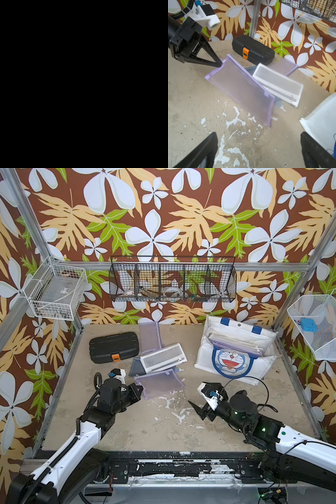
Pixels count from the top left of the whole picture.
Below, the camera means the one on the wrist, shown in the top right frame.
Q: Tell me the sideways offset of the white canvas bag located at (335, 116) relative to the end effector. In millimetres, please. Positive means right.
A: 199
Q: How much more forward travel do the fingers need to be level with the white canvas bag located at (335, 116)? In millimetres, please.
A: 123
